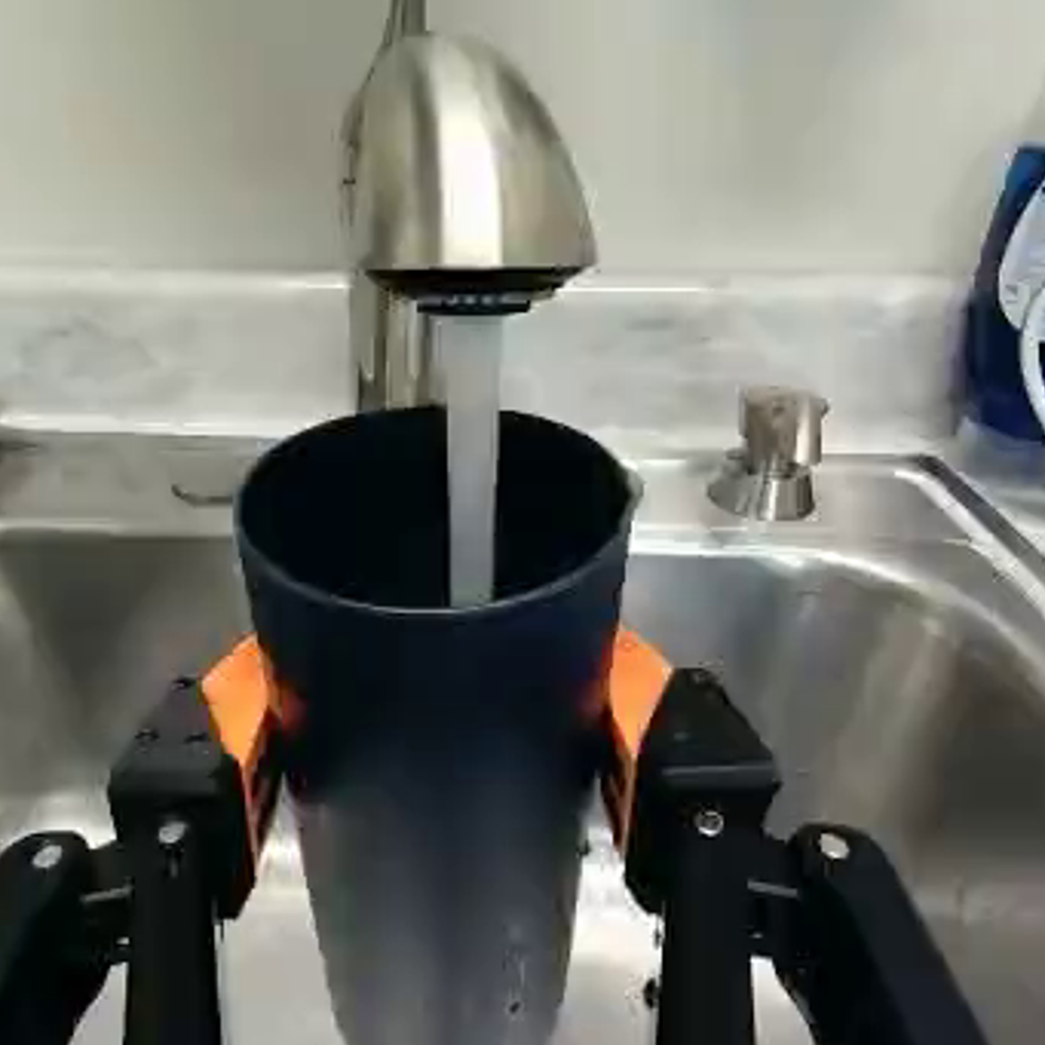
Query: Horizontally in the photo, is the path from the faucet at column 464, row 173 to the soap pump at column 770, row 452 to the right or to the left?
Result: right
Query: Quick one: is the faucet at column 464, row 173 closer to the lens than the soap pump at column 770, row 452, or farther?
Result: closer
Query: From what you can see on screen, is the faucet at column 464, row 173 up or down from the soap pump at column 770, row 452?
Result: up
